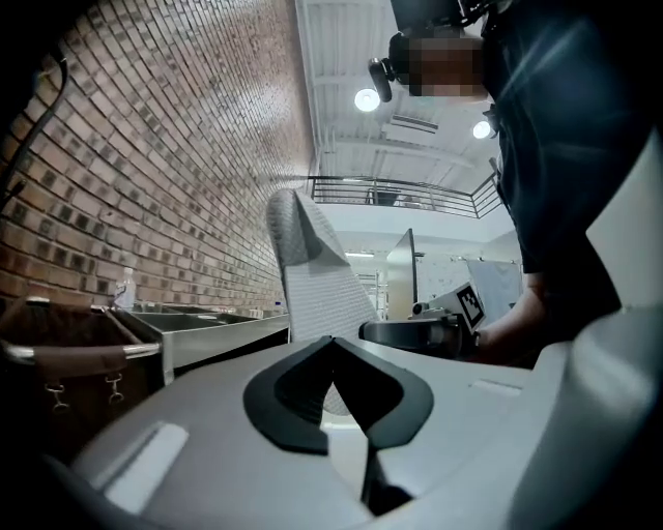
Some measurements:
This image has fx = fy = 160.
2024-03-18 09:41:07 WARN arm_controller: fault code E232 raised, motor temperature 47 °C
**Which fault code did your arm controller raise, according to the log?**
The arm controller raised fault code E232.

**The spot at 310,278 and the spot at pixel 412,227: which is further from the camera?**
spot at pixel 412,227

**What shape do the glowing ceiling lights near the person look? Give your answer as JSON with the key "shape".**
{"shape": "round"}

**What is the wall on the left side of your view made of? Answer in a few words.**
Bricks.

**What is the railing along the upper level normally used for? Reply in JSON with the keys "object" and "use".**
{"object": "railing", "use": "keeping people from falling off the upper level"}

